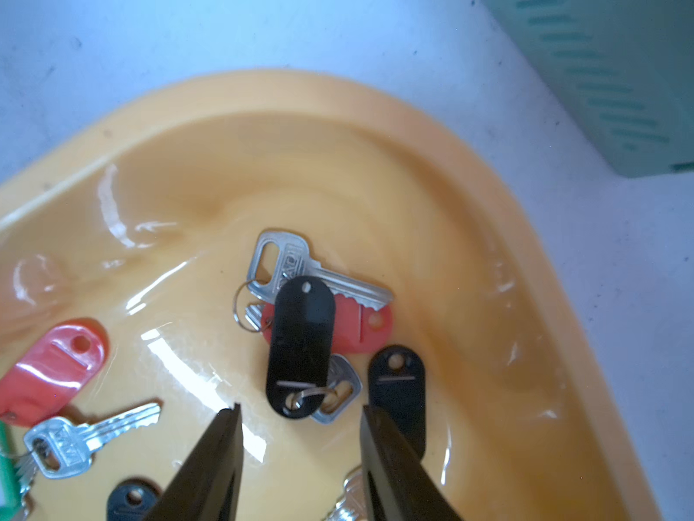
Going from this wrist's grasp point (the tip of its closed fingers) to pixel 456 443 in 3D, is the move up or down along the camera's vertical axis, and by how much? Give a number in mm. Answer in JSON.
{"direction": "down", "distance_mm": 21}

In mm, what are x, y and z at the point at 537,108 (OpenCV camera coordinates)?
(67, -51, 116)

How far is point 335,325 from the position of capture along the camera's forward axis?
11.0 cm

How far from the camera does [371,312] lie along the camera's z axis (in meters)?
0.113

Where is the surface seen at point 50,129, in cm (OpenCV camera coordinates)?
(-10.5, -4.4, 8.9)

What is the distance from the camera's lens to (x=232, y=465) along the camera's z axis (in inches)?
3.18

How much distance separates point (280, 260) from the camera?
4.14 inches

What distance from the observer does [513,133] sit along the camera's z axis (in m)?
0.115

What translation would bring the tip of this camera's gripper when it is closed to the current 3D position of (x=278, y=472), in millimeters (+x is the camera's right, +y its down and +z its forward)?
(-16, 32, 25)

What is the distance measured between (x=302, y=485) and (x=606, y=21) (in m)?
0.177

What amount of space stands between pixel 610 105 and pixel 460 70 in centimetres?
4.7

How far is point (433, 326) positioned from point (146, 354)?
0.113 m

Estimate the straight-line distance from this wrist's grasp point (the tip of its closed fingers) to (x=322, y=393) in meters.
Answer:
0.013

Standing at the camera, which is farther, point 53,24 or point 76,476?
point 76,476

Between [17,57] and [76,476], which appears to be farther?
[76,476]

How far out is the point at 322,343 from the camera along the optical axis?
104 mm

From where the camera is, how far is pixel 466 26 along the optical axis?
0.107 m

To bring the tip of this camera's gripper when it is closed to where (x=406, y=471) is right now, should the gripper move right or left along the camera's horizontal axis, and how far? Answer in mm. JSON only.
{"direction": "right", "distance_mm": 26}

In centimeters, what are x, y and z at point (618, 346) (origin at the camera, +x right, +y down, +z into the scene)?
(10.7, 3.2, 13.4)

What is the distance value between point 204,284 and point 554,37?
140mm

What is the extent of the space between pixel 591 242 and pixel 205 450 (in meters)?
0.149

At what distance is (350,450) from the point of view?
12.3 centimetres

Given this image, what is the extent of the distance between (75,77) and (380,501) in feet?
0.521

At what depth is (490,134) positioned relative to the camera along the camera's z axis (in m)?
0.114
